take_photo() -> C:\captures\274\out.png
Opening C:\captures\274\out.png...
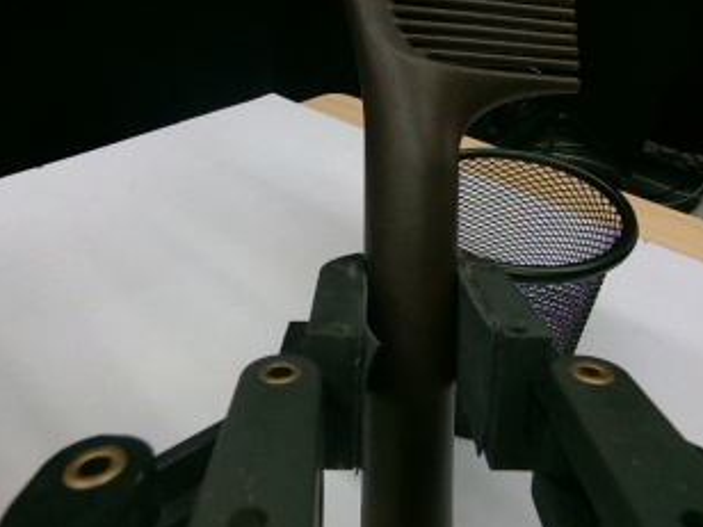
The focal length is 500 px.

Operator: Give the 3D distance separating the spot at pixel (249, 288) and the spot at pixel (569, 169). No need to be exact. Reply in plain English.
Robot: The spot at pixel (569, 169) lies at a distance from the spot at pixel (249, 288) of about 19 centimetres.
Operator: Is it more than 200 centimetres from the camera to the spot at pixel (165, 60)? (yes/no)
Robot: no
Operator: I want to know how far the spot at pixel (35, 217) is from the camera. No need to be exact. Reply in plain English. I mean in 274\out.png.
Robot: From where the picture was taken, the spot at pixel (35, 217) is about 35 centimetres away.
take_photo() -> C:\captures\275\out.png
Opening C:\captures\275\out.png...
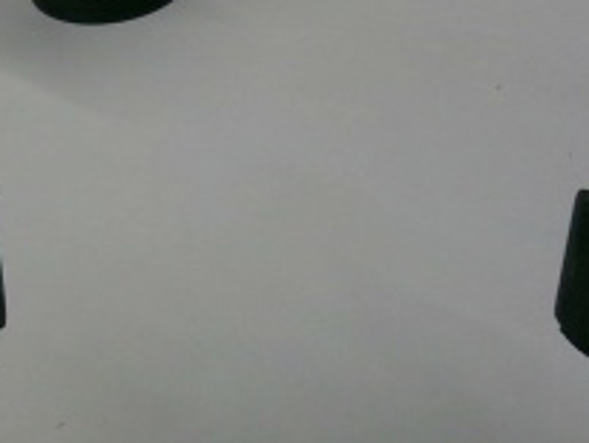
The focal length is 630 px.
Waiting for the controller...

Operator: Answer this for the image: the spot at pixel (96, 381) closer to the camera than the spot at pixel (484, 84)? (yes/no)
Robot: yes
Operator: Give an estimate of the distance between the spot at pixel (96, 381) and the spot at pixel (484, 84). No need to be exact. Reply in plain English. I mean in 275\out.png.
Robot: The distance of the spot at pixel (96, 381) from the spot at pixel (484, 84) is about 19 centimetres.
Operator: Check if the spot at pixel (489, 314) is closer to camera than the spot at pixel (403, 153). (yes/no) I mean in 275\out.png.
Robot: yes
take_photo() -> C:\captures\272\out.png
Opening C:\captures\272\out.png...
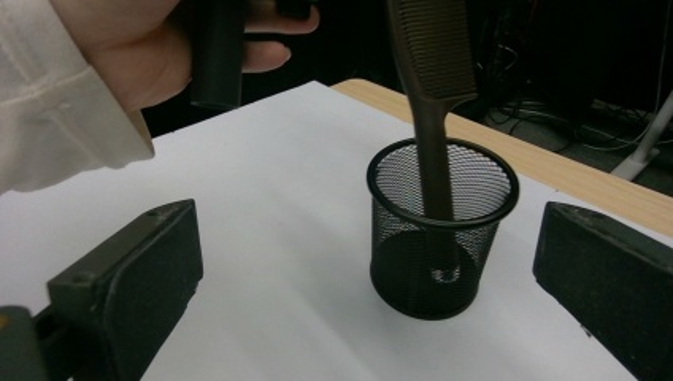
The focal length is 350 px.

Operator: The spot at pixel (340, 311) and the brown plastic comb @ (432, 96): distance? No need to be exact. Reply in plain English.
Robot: The Euclidean distance from the spot at pixel (340, 311) to the brown plastic comb @ (432, 96) measures 16 centimetres.
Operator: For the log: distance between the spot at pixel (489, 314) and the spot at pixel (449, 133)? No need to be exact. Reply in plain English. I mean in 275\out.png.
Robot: The distance from the spot at pixel (489, 314) to the spot at pixel (449, 133) is 8 centimetres.
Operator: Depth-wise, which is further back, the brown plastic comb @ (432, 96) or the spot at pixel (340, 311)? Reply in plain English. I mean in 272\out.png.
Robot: Ranking the brown plastic comb @ (432, 96) and the spot at pixel (340, 311) by depth, the farther comes out as the spot at pixel (340, 311).
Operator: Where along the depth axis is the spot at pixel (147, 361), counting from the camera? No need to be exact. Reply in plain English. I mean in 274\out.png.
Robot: The spot at pixel (147, 361) appears at a camera distance of 25 centimetres.
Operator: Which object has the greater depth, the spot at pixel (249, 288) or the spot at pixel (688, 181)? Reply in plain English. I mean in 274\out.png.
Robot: Measured from the camera, the farther of the spot at pixel (249, 288) and the spot at pixel (688, 181) is the spot at pixel (688, 181).
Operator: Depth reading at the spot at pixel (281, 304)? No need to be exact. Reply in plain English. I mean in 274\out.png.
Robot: In camera coordinates, the spot at pixel (281, 304) has a depth of 29 centimetres.
